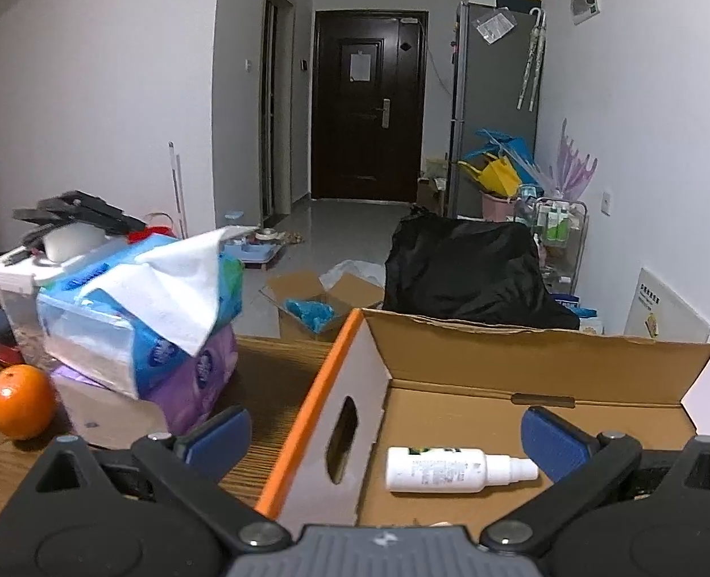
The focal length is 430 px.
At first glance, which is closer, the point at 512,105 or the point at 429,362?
the point at 429,362

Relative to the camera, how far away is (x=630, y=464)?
74mm

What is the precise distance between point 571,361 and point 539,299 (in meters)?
0.97

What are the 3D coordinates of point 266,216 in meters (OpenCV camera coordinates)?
(-0.761, -0.617, 3.561)

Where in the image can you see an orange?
(19, 401)

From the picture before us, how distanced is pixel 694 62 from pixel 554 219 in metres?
0.89

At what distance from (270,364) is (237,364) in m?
0.03

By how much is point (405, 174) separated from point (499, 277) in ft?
11.00

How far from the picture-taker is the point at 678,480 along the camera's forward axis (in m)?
0.06

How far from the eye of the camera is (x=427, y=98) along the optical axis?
13.480 ft

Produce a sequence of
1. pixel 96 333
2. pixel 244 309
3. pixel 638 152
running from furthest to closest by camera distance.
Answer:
pixel 244 309 > pixel 638 152 > pixel 96 333

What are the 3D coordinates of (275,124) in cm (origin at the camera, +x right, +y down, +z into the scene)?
(-73.2, -147.3, 360.5)

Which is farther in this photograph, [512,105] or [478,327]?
[512,105]

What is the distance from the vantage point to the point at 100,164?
242.0 cm

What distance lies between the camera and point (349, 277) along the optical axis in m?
1.91

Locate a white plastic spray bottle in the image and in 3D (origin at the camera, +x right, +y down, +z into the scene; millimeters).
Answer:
[460,469], at (62, 109, 234)

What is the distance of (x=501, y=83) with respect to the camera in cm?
242.8

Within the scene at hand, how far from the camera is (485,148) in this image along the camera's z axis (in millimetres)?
2475

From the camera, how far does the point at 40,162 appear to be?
8.021ft
